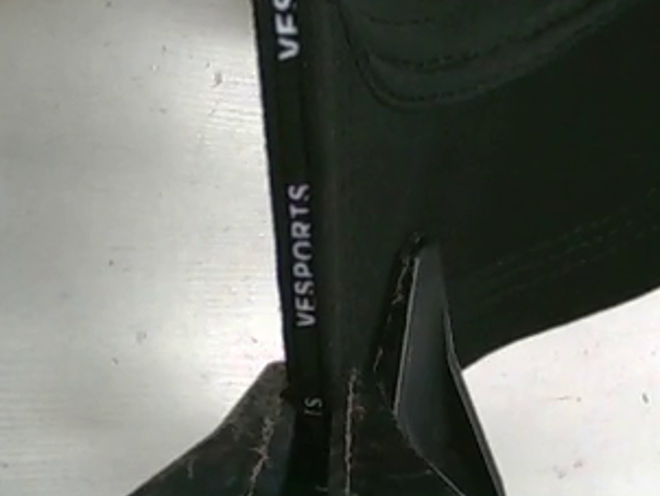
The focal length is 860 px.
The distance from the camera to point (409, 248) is 6.7 in.
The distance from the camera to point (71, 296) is 18.5 in.
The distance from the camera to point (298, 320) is 4.7 in.
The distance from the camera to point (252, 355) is 20.2 in.
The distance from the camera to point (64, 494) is 18.8 in.
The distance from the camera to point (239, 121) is 19.7 in.
